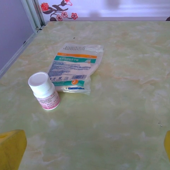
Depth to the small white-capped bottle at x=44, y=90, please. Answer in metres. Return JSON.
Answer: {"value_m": 0.174}
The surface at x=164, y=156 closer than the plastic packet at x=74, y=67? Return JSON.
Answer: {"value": true}
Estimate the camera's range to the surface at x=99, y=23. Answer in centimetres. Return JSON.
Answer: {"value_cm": 36.8}
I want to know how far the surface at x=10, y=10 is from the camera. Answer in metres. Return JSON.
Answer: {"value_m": 0.366}
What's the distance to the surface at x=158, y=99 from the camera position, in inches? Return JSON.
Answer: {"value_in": 7.6}
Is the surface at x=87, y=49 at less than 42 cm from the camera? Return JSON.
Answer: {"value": true}
